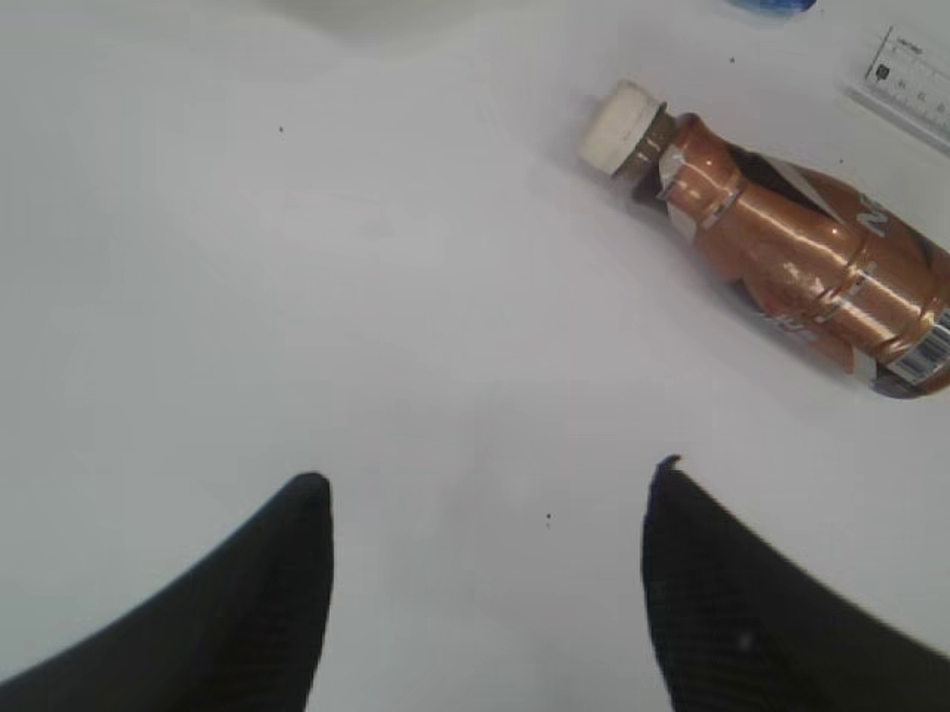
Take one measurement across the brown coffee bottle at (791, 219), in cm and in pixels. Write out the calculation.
True size: about 4.9 cm
Edge pixels: (744, 291), (822, 174)
Apparent size = sqrt((822 - 744)^2 + (291 - 174)^2) = 141 px
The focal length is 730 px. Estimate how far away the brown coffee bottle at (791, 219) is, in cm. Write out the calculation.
Distance = focal length * true size / apparent size = 730 * 4.9 / 141 = 25.4 cm
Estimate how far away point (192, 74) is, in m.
0.283
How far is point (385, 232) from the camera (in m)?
0.293
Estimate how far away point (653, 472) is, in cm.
30.9
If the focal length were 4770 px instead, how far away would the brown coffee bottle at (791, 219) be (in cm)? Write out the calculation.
Distance = focal length * true size / apparent size = 4770 * 4.9 / 141 = 165.8 cm
